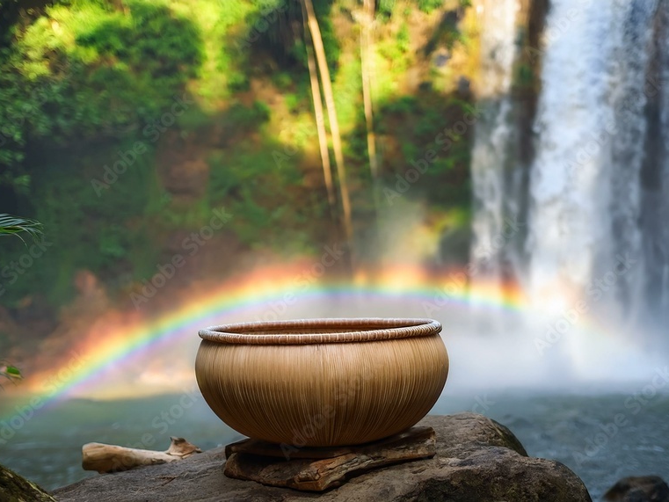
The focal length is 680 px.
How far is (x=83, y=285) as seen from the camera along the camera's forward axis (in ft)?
30.4

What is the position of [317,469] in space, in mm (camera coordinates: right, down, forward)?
(-53, 702, 2202)

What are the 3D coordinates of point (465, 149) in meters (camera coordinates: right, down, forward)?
(1.94, -1.50, 10.03)

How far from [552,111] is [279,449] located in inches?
315

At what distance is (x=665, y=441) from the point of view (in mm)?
5002

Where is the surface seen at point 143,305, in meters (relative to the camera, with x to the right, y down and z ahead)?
(-2.56, 0.73, 9.36)

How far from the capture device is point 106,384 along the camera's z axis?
8630 millimetres

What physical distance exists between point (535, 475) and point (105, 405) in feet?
20.4

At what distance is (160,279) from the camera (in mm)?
9449

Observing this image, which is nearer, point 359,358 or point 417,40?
point 359,358

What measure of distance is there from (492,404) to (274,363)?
5.03m

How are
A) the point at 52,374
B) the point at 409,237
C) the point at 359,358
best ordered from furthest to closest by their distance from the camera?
the point at 409,237 > the point at 52,374 > the point at 359,358

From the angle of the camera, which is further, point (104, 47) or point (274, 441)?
point (104, 47)

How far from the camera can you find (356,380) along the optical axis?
214cm

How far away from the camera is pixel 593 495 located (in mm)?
4049

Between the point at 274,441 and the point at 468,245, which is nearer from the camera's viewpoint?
the point at 274,441

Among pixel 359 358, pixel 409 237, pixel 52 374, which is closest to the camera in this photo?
pixel 359 358

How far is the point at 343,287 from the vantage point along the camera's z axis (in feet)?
33.0

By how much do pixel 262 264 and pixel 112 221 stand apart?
213cm

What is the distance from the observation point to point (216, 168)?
989cm

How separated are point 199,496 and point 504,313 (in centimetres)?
781

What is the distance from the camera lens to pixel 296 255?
32.7 ft

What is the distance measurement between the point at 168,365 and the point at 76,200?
8.55 ft
